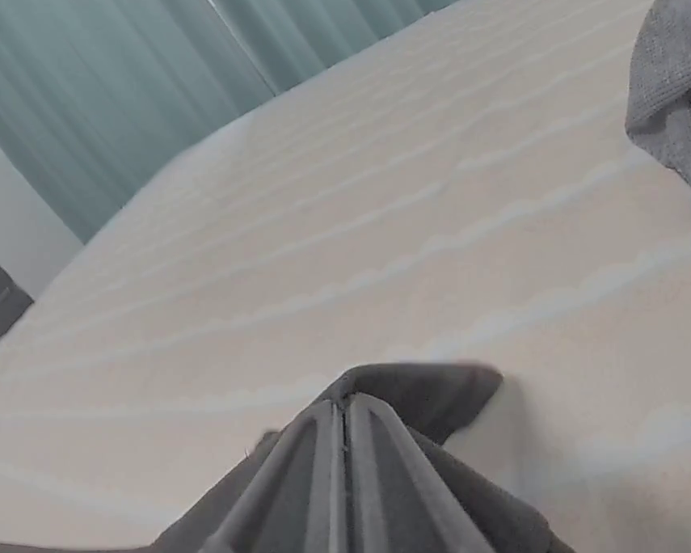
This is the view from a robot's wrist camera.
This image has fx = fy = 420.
Q: Guess how far point (x=608, y=297) is from the lens. Answer in a sentence.
A: In this image, the depth of point (x=608, y=297) is roughly 0.177 meters.
Q: Tell me the distance from the camera to point (x=471, y=54). Answer in a sentence.
A: From where the picture was taken, point (x=471, y=54) is about 0.490 meters away.
Q: Find the distance between point (x=516, y=101) and point (x=492, y=255). Answer in a sentence.
A: The 3D distance between point (x=516, y=101) and point (x=492, y=255) comes to 0.191 meters.
